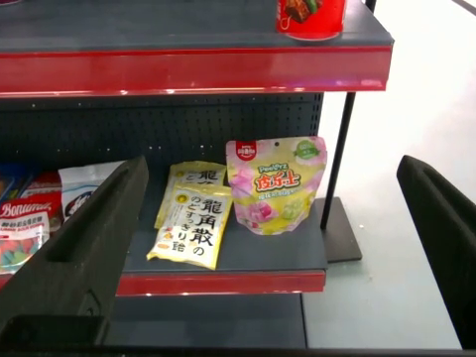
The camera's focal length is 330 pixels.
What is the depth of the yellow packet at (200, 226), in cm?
68.3
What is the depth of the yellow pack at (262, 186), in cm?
60.6
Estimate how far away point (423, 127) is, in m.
1.681
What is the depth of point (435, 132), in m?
1.660
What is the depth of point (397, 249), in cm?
121.0
